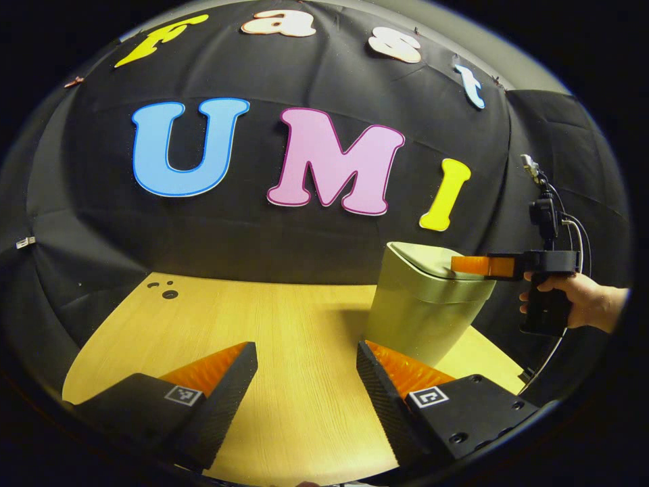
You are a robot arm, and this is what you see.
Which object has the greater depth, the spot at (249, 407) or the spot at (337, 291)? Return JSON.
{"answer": "spot at (337, 291)"}
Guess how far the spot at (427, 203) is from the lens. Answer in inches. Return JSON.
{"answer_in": 24.1}
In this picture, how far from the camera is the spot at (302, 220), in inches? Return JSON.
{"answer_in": 23.1}
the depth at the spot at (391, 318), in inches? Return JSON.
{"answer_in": 15.4}
